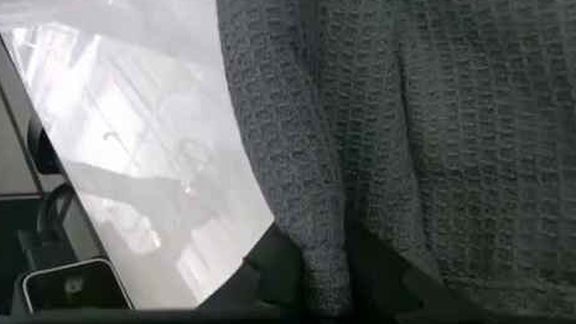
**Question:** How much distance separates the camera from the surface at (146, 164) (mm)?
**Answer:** 200

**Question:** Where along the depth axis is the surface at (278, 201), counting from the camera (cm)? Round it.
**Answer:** 9

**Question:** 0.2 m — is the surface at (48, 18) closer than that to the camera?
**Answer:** No

